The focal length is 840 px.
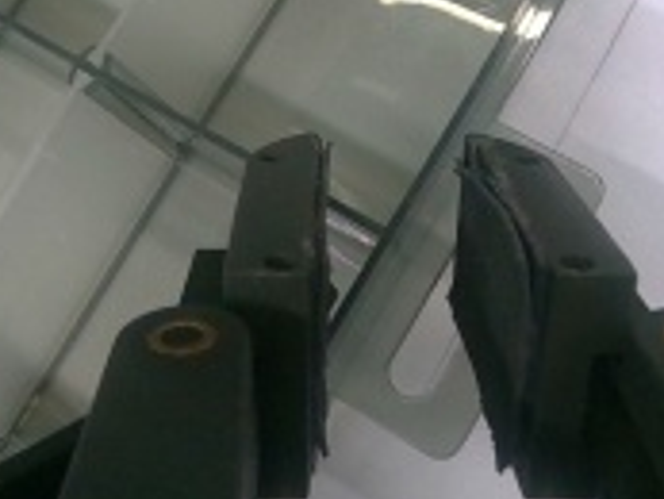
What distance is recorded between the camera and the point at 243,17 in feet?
0.479

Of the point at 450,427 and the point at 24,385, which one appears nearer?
the point at 450,427

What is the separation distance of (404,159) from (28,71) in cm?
7.6

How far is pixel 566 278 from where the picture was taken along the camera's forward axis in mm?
70

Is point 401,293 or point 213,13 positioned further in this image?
point 213,13

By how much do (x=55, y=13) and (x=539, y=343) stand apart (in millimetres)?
127

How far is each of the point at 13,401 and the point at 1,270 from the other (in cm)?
3.4

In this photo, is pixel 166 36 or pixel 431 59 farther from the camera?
pixel 431 59

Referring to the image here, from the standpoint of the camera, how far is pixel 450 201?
9.5 cm

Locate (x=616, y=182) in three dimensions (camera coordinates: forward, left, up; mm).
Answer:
(139, -47, 11)

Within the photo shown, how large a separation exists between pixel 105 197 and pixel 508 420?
81mm

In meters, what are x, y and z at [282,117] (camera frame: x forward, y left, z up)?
(0.150, 0.009, 0.024)

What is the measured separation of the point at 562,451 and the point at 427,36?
90 mm

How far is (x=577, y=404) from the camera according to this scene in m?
0.076

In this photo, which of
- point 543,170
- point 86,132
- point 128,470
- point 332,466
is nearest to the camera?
point 128,470

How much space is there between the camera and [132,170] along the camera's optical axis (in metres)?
0.139

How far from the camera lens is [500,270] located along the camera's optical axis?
80 millimetres

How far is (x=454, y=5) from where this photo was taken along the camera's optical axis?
148mm

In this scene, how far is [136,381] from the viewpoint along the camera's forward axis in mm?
66

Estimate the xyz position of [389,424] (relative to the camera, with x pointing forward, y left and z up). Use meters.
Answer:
(0.103, -0.007, -0.021)

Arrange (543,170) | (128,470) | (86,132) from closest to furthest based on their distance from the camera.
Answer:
(128,470) → (543,170) → (86,132)

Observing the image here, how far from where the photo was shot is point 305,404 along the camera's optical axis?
7.6 cm

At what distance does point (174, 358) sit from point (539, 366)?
0.031 metres
